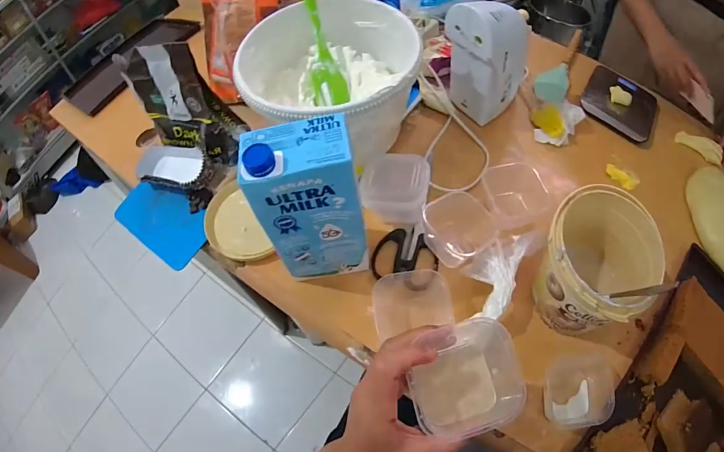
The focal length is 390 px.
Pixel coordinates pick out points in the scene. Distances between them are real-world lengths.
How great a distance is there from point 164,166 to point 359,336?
0.42 m

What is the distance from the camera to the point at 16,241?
4.684 feet

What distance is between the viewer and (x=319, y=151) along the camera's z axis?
0.30 metres

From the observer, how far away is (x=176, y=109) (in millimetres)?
491

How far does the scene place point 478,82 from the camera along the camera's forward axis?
0.51 m

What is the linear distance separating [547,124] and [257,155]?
459 mm

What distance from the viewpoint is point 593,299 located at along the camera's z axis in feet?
0.96

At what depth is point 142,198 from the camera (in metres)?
0.55

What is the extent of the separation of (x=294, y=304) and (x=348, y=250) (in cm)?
9.9

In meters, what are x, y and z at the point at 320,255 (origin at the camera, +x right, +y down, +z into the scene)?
(-0.044, 0.031, 0.409)

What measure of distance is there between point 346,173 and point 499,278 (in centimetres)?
20.2

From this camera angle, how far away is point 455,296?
1.395 ft

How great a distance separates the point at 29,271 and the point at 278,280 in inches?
68.77

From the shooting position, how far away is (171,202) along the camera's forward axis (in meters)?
0.54

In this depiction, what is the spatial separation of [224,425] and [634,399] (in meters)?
2.04

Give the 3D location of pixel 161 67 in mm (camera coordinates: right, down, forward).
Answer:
(-262, -217, 440)

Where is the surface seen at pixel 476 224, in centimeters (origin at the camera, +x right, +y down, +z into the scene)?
(13.8, -0.2, 46.0)

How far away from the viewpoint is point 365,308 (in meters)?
0.43
